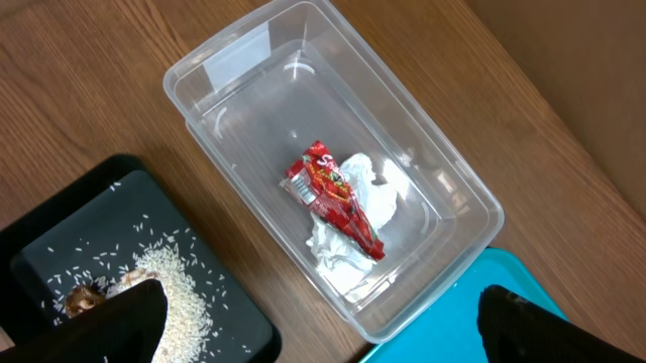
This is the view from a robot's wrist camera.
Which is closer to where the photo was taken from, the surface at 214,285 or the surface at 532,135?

The surface at 214,285

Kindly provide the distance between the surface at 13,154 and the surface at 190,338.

~28.3 centimeters

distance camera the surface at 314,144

~33.5 centimeters

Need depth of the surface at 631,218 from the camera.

~46.8 centimeters

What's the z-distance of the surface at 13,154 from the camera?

~36.0 centimeters

